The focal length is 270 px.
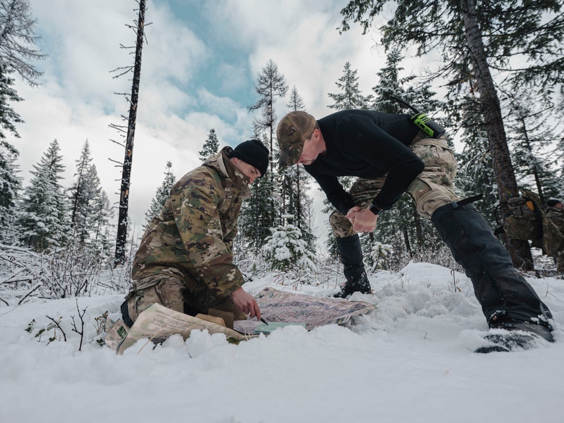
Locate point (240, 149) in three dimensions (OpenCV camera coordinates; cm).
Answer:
(-37, -54, 234)

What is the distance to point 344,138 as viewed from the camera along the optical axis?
6.98 feet

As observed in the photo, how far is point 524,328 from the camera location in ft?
4.10

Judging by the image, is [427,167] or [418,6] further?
[418,6]

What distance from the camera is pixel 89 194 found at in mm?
28346

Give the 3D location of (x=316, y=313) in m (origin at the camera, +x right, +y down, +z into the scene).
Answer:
(0.27, 0.80, 2.15)

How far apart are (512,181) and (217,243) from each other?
599 centimetres

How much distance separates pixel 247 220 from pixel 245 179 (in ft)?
57.9

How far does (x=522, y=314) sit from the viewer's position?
4.33 feet

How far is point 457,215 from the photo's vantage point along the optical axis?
166 centimetres

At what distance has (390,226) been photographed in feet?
57.4

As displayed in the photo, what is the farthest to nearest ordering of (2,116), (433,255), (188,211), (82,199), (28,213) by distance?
(82,199) > (28,213) > (2,116) > (433,255) > (188,211)

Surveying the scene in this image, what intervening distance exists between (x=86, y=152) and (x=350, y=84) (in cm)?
2628

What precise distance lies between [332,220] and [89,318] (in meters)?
2.42

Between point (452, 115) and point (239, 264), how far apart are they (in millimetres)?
6124

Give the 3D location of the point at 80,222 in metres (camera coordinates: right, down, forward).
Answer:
(-19.20, 1.01, 24.82)

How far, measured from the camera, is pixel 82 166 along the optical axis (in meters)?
26.2

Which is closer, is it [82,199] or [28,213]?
[28,213]

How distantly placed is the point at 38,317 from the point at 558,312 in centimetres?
348

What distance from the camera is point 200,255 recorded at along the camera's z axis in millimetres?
1719

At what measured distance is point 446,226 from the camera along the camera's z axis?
168 cm

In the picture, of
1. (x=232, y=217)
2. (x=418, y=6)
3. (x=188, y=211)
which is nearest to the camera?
(x=188, y=211)

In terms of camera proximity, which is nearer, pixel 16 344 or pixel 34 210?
pixel 16 344
